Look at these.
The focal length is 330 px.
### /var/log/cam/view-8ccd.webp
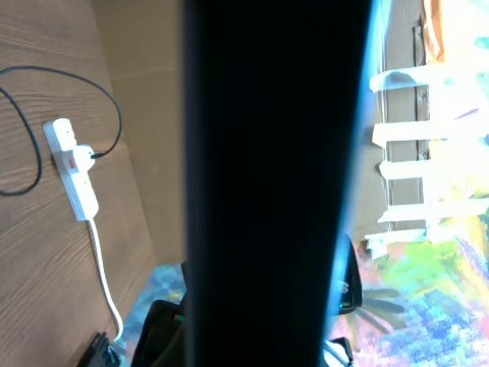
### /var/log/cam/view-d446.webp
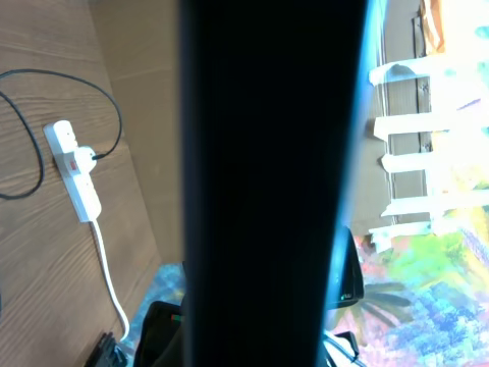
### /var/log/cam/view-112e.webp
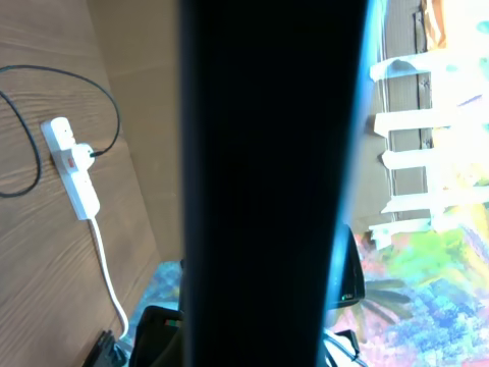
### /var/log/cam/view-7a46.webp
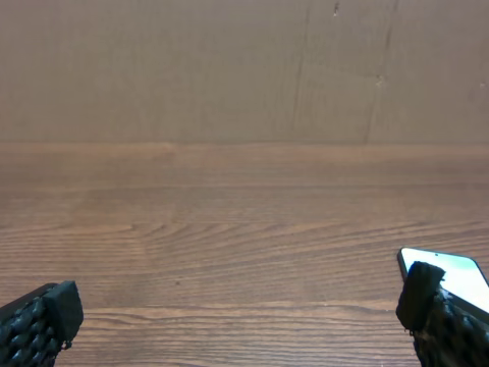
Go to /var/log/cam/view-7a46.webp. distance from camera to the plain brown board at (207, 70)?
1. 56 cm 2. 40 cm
1.
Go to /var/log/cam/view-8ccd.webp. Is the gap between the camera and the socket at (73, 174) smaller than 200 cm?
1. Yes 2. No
1.
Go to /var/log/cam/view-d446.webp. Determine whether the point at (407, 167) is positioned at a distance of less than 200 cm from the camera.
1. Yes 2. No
1.
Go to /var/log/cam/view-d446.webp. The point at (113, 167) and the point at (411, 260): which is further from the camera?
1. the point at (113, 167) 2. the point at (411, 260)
2.
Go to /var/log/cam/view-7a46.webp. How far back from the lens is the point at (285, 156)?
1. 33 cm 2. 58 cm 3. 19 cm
2.
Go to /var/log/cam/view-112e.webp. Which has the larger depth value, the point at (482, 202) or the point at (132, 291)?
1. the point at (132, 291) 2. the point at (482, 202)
2.
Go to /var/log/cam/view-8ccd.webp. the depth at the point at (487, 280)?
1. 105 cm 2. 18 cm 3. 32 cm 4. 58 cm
1.
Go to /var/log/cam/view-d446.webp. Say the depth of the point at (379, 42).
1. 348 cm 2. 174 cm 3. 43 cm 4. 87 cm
4.
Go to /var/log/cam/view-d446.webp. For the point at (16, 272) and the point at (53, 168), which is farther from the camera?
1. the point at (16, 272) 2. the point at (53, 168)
2.
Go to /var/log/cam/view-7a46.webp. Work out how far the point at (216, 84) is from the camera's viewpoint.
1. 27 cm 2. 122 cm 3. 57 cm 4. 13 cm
3.
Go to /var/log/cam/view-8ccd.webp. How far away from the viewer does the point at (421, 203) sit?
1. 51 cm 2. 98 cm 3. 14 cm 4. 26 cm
2.
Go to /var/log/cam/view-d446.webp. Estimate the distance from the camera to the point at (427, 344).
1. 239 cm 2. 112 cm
2.
